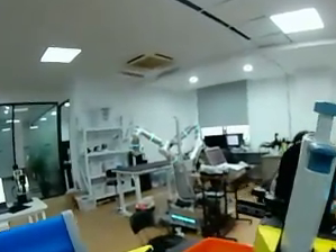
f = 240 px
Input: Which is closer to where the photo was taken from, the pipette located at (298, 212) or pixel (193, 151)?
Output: The pipette located at (298, 212)
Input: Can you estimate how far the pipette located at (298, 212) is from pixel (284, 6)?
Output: 9.5 ft
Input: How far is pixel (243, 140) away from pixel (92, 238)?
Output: 13.7 ft
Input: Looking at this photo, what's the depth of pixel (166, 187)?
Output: 18.2 ft
